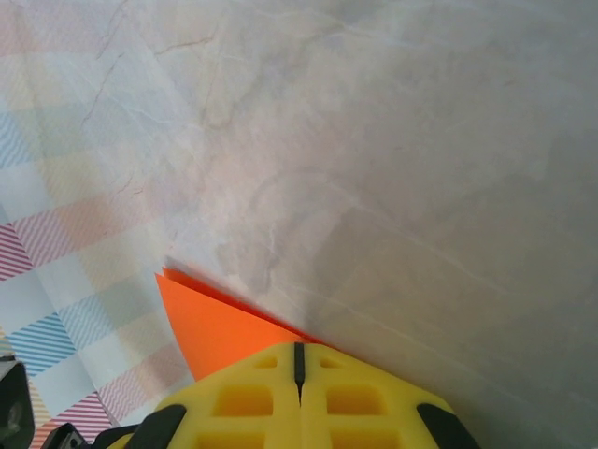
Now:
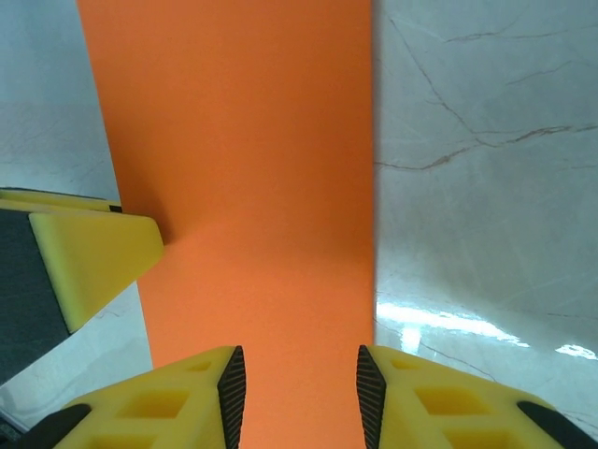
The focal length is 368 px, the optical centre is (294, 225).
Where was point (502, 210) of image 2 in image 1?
out of view
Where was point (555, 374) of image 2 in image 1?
out of view
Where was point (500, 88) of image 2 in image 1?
out of view
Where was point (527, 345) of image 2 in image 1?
out of view
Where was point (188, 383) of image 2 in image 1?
on the gripper
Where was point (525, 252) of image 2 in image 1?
out of view
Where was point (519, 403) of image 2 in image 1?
on the gripper
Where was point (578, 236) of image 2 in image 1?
out of view
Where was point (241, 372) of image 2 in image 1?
on the gripper
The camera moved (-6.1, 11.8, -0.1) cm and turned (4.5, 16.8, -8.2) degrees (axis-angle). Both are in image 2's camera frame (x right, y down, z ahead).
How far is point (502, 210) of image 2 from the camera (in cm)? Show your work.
Match in image 1: out of view, so can't triangulate
Depth ≈ 9.8 cm
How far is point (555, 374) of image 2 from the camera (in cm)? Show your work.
Match in image 1: out of view, so can't triangulate
Depth ≈ 10.0 cm
